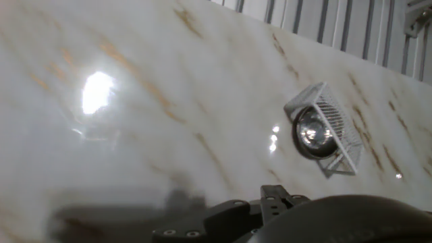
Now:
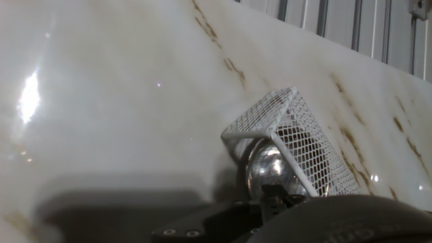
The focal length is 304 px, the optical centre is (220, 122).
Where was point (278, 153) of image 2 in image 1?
[316, 117]
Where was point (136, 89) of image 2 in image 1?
[246, 81]
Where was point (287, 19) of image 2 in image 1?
[323, 41]
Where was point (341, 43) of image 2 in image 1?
[356, 55]
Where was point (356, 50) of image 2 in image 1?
[366, 59]
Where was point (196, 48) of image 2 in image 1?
[273, 60]
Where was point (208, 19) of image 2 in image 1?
[280, 44]
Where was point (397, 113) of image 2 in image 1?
[392, 98]
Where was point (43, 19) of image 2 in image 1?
[209, 48]
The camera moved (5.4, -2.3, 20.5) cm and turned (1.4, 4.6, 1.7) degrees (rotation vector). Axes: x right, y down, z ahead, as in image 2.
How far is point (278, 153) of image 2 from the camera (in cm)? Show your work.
In image 1: (316, 117)
Lens distortion: small
With the camera's turn undone = (316, 117) rotated by (-1.4, -4.6, -1.7) degrees = (290, 122)
Parallax in y = 122 - 153 = -31 px
Pixels from centre = 122 - 122 = 0 px
Depth = (focal length · move down - pixels from centre · move ahead) / parallax = (304 · (-2.3) - 0 · 20.5) / (-31) = (-699.2 - 0) / (-31) = -699.2 / (-31) = 22.6 cm
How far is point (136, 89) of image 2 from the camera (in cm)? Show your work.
In image 1: (246, 81)
Lens distortion: small
With the camera's turn undone = (246, 81) rotated by (-1.4, -4.6, -1.7) degrees = (220, 88)
Parallax in x = 220 - 136 = 84 px
Pixels from centre = 220 - 220 = 0 px
Depth = (focal length · move right - pixels from centre · move ahead) / parallax = (304 · 5.4 - 0 · 20.5) / 84 = (1641.6 - 0) / 84 = 1641.6 / 84 = 19.5 cm
